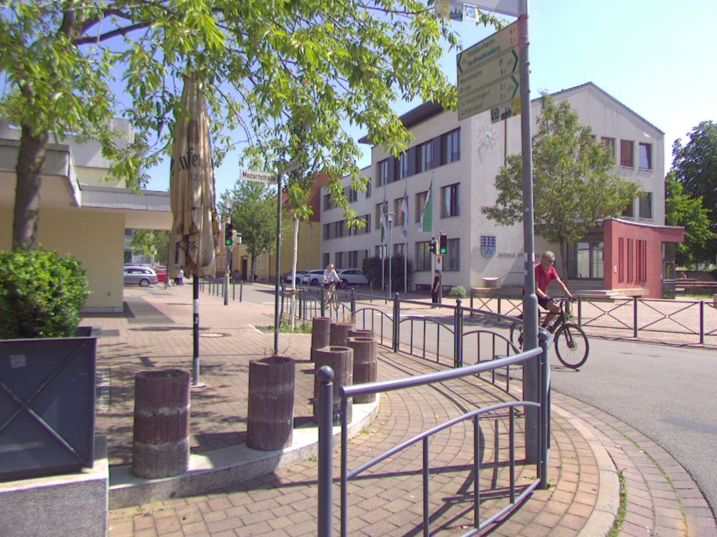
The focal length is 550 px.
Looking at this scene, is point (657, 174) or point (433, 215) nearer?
point (433, 215)

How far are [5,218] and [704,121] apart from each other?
55.5m

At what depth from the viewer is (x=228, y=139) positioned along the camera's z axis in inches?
316

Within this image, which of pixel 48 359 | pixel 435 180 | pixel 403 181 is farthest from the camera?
pixel 403 181

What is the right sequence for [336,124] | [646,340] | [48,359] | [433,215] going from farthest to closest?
[433,215] → [646,340] → [48,359] → [336,124]

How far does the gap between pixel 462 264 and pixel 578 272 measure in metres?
7.60

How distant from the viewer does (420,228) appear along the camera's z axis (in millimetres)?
31258

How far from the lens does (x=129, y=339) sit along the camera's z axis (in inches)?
379

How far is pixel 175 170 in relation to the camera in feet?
20.0

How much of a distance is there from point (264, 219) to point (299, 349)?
4891 centimetres

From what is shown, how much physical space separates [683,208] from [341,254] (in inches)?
1442

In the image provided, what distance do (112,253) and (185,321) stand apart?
3.80 meters

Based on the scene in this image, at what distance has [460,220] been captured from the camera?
108ft

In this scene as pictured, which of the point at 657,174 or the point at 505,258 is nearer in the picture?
the point at 505,258

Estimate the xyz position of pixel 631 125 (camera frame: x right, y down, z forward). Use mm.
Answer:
(18294, -9206, 36706)

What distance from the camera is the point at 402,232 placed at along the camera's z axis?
112ft

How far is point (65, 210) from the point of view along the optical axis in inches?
583

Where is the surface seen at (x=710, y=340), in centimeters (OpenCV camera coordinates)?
(889, 174, 1394)

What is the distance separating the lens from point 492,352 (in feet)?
33.4

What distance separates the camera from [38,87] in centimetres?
331

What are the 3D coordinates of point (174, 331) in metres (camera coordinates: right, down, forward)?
(-3.60, 1.19, 10.88)

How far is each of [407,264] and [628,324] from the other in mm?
20935
